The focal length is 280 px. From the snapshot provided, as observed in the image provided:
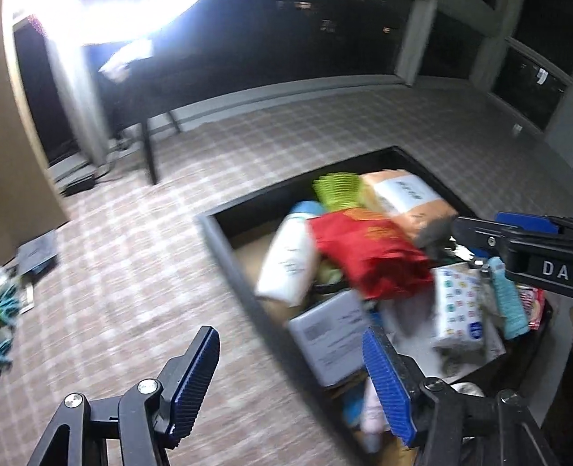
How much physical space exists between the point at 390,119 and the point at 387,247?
1.493ft

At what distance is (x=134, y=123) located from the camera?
437mm

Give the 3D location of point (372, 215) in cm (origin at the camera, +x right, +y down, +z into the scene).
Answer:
(8.6, -1.9, 26.7)

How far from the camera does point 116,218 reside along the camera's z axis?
326 millimetres

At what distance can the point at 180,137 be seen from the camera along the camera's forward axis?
17.64 inches

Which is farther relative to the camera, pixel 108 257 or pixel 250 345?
pixel 108 257

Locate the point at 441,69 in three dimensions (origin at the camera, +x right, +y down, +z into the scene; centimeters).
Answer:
(62.8, -69.3, 85.9)

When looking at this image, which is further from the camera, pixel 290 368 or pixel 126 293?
pixel 126 293

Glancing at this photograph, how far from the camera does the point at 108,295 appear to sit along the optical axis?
258 millimetres

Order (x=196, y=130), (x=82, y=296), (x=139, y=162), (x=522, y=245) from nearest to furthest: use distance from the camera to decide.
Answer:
(x=522, y=245), (x=82, y=296), (x=139, y=162), (x=196, y=130)

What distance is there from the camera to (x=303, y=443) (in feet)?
0.61

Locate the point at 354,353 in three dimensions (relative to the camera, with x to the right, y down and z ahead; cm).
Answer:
(5.6, 9.8, 20.7)

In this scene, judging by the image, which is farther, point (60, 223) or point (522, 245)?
point (60, 223)

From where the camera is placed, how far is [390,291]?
0.20 meters

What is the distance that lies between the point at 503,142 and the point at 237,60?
2.549ft

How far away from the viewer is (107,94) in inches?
13.97

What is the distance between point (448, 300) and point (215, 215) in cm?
24.2

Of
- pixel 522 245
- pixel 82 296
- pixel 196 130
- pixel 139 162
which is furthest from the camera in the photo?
pixel 196 130

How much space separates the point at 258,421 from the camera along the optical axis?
0.646ft

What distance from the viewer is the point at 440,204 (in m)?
0.30

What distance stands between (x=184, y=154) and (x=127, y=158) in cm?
10.9

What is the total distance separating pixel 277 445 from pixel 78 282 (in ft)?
0.94

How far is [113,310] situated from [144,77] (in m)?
0.30
